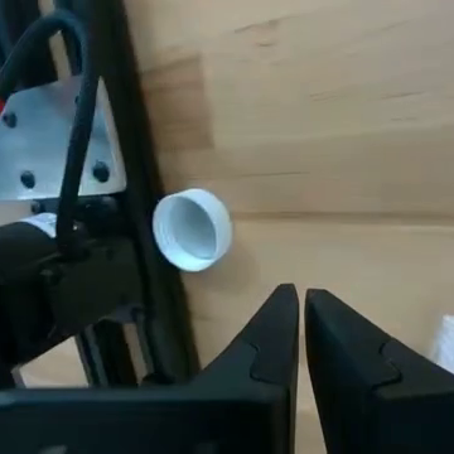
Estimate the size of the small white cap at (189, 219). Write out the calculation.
Actual size ≈ 3.6 cm
Edge pixels: (180, 192), (206, 268)
Size in the image = √((206 − 180)² + (268 − 192)²) = 80 px
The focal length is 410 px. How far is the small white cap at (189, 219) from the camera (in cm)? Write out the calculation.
Distance from the camera = focal length × actual size / size in the image = 410 × 3.6 / 80 = 18.4 cm
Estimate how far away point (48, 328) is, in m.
0.154
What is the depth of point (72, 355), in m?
0.294
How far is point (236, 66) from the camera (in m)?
0.164
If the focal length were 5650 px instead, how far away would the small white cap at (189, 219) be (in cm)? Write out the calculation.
Distance from the camera = focal length × actual size / size in the image = 5650 × 3.6 / 80 = 254.2 cm
